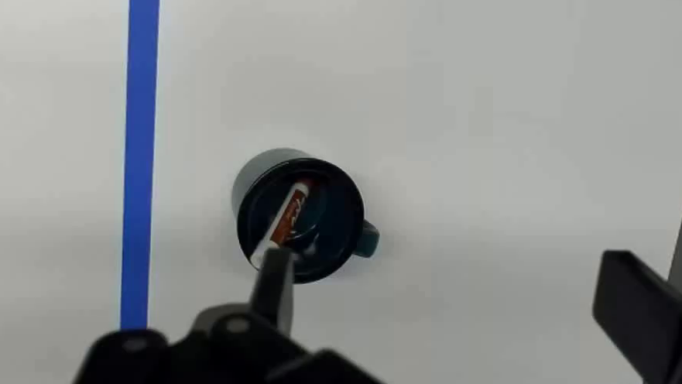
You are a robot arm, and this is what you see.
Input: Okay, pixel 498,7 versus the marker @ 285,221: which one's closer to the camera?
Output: The marker @ 285,221.
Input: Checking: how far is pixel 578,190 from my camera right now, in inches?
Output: 24.5 inches.
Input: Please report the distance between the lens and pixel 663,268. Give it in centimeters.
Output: 68.4 centimeters.
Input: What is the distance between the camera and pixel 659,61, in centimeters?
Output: 61.2 centimeters.
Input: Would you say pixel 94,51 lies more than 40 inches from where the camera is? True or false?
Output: False.
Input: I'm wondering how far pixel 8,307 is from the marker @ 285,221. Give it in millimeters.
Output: 258 millimeters.
